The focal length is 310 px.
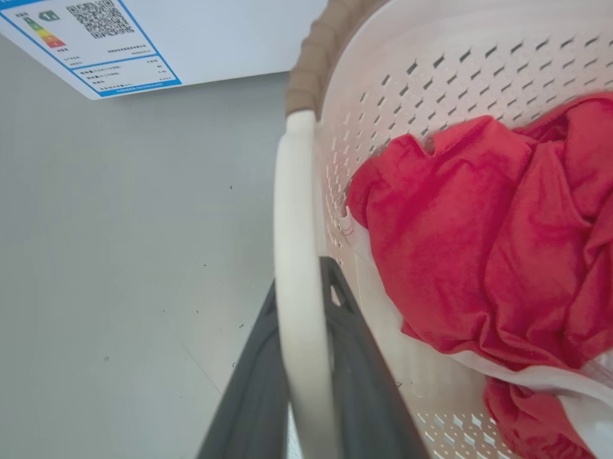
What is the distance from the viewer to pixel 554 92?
171 millimetres

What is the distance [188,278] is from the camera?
229 millimetres

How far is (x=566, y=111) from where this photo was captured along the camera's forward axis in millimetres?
179

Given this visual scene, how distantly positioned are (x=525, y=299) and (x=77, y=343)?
0.982 feet

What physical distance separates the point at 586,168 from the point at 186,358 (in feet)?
0.914

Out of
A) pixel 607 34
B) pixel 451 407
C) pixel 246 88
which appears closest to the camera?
pixel 607 34

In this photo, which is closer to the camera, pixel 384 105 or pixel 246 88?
pixel 384 105

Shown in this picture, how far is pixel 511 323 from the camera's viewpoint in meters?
0.171

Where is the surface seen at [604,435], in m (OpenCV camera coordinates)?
(0.121, 0.084, 0.114)

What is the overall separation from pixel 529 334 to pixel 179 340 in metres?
0.224

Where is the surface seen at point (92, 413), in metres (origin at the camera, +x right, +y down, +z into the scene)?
(-0.156, 0.134, 0.220)

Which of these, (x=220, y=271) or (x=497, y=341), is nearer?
(x=497, y=341)

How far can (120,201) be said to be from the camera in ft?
0.772

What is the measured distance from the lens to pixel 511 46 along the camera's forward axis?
5.54 inches

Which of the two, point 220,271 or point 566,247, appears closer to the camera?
point 566,247

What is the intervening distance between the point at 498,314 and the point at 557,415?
58mm

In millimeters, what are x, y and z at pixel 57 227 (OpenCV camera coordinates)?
(-187, -1, 235)

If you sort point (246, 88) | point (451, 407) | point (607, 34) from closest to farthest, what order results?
point (607, 34) < point (451, 407) < point (246, 88)

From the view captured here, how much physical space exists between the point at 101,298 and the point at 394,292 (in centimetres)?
20.9

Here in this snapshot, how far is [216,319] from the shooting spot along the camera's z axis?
0.739ft

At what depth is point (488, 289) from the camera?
18.1 centimetres

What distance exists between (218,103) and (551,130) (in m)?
0.225

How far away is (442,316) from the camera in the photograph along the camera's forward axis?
0.612 feet
